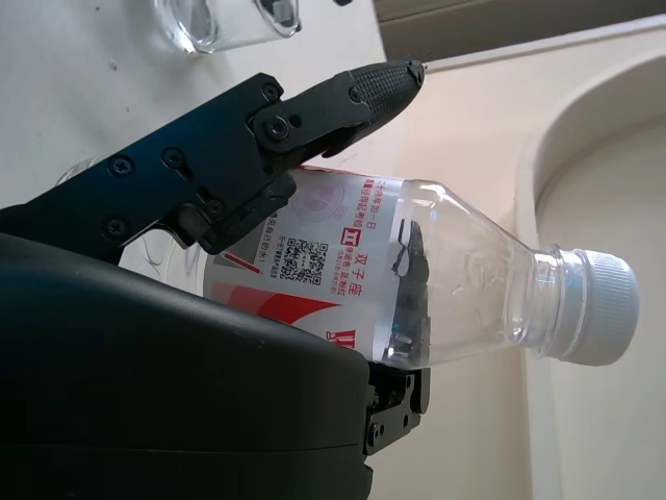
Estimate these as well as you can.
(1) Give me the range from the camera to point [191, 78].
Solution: around 329 millimetres
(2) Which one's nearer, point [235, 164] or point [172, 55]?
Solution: point [235, 164]
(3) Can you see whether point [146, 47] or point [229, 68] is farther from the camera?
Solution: point [229, 68]
